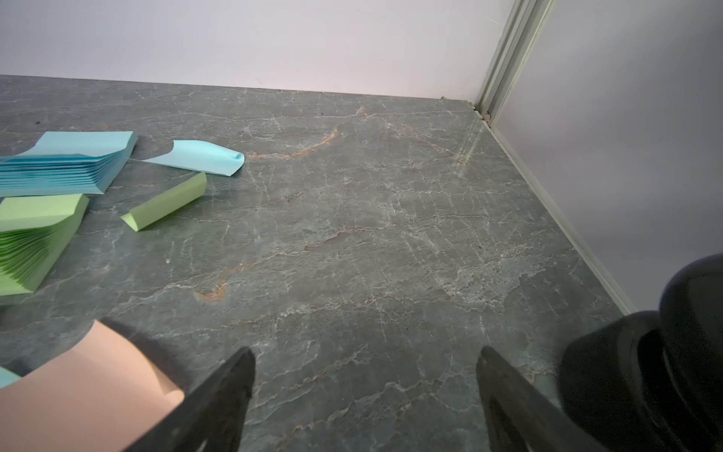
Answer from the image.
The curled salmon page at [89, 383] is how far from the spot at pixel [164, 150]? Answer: Approximately 20.8 cm
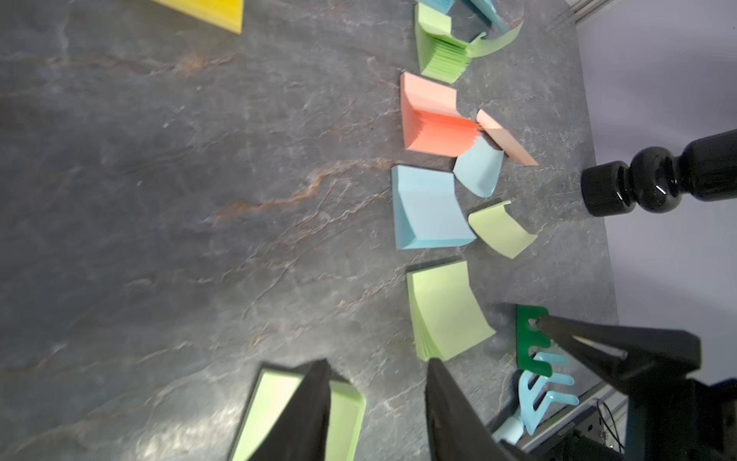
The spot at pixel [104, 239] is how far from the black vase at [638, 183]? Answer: Approximately 63.8 cm
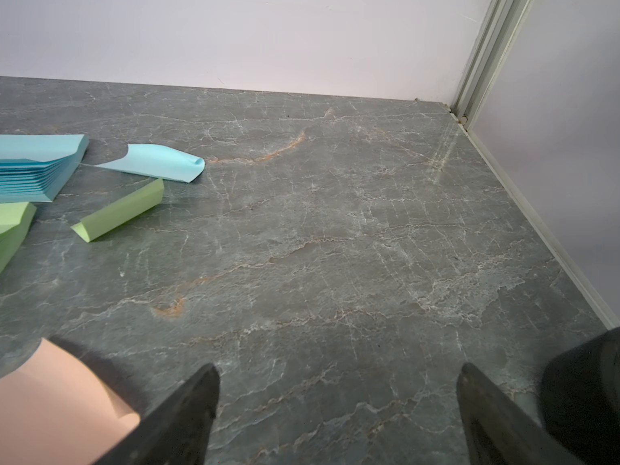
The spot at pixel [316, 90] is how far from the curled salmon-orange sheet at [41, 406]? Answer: Approximately 38.8 cm
